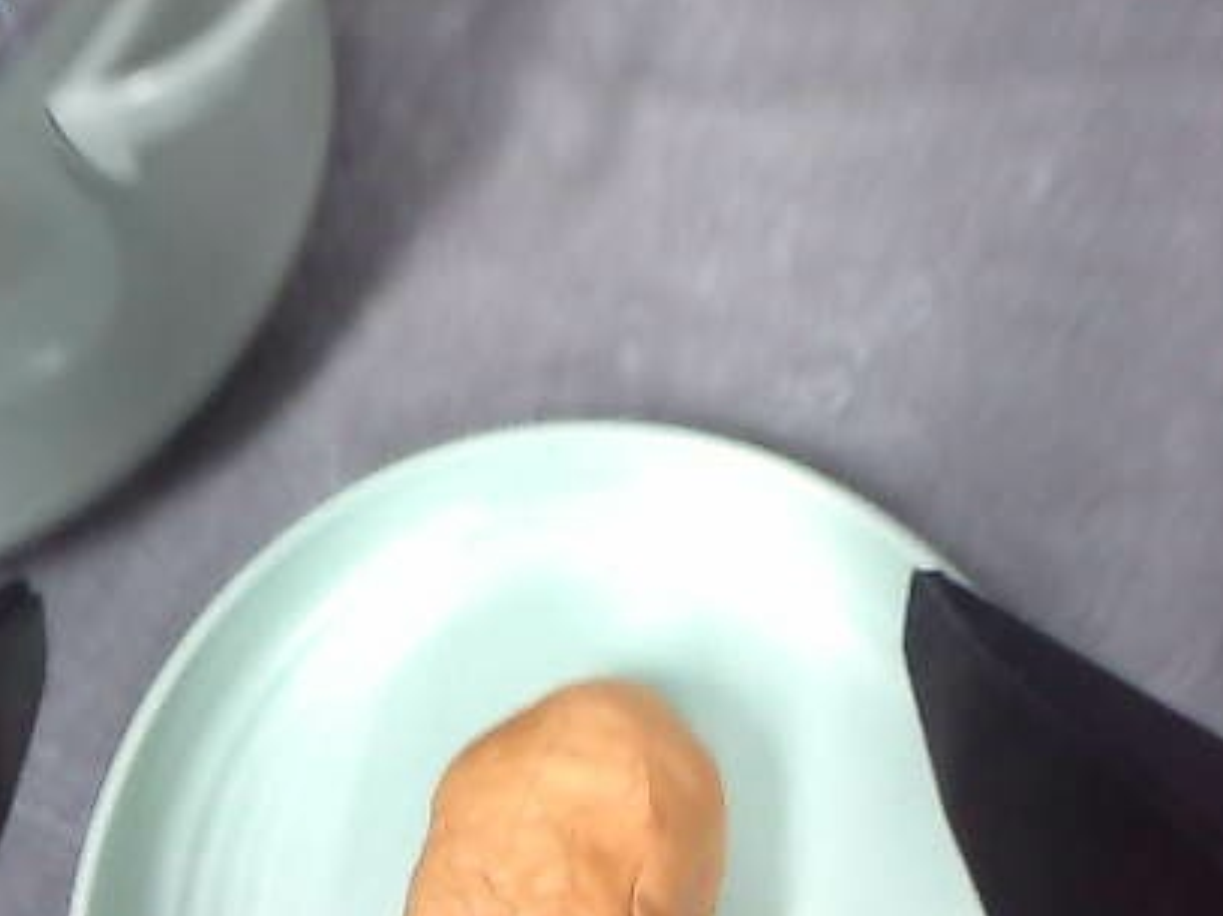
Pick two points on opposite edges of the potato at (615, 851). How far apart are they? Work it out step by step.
True span: about 5.4 cm
Endpoints: (425, 851), (722, 851)
Span in the image = 722 - 425 = 297 px
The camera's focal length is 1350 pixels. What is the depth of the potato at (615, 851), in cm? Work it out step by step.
Depth = focal length * true span / span in the image = 1350 * 5.4 / 297 = 24.5 cm
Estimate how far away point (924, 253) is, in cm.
33.1
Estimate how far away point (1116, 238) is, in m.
0.32
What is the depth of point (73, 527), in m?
0.35
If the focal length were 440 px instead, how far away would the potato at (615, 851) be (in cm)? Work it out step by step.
Depth = focal length * true span / span in the image = 440 * 5.4 / 297 = 8.0 cm
